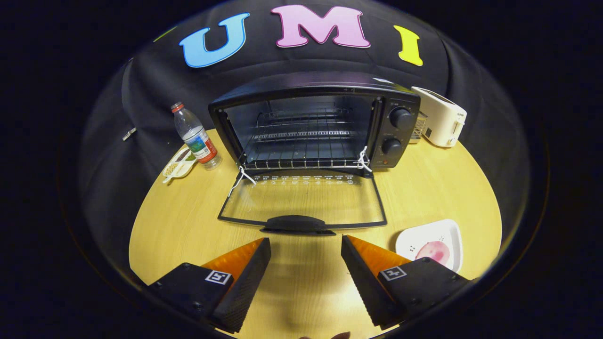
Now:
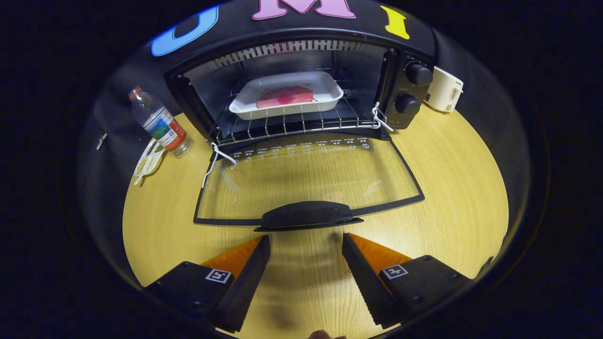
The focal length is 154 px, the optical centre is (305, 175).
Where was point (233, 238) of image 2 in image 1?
[241, 238]
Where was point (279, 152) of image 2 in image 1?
[287, 180]
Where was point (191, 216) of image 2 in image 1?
[215, 215]
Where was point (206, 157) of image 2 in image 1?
[232, 175]
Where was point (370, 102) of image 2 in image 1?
[363, 144]
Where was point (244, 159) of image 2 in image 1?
[261, 182]
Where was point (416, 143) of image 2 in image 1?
[403, 180]
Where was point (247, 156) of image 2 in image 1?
[263, 179]
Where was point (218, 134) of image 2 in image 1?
[245, 160]
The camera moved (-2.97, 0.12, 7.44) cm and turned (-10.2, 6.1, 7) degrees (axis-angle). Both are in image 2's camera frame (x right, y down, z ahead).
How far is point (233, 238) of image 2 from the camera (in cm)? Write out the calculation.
In image 1: (241, 238)
Lens distortion: too large to triangulate
Depth by eye ≈ 17.2 cm
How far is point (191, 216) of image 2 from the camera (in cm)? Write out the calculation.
In image 1: (215, 215)
Lens distortion: too large to triangulate
Depth by eye ≈ 19.0 cm
